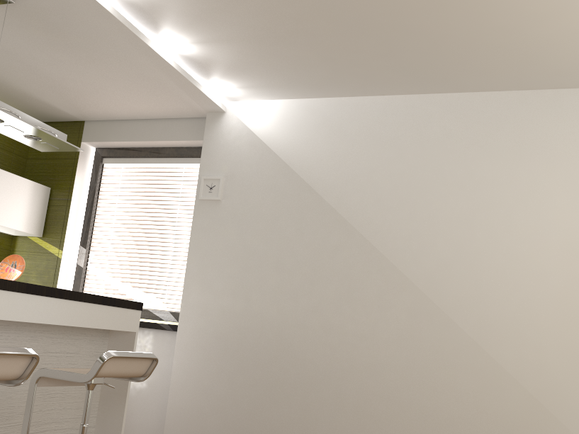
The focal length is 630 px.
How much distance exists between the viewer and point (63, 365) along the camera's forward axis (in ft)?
12.3

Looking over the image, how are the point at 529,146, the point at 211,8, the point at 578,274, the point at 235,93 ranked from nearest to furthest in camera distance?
the point at 211,8, the point at 578,274, the point at 529,146, the point at 235,93

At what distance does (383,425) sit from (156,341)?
1.84 m

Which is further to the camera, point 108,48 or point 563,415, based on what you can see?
point 108,48

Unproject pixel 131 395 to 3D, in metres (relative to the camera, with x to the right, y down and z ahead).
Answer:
(-1.20, 1.35, 4.73)

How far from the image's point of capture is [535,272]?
3.85 meters

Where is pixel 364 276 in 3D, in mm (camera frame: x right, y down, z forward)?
(503, 399, 4205)

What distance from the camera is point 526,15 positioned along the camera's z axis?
325 centimetres

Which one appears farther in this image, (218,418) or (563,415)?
(218,418)

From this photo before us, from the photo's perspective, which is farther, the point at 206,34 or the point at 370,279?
the point at 370,279

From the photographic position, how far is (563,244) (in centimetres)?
383

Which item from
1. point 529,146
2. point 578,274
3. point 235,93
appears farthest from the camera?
point 235,93

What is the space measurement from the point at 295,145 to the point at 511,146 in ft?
4.88

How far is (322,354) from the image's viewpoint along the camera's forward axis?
165 inches

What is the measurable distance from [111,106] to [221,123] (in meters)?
0.92

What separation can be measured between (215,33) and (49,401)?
7.83 ft

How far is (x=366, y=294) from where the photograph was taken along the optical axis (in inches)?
164

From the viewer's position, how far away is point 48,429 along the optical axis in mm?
3638

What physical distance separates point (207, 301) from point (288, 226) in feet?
2.67

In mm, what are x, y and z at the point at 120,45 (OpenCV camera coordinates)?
(-1042, -1059, 3907)

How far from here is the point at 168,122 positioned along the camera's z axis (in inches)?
203

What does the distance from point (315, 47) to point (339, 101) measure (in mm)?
759

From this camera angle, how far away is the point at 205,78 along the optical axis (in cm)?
448
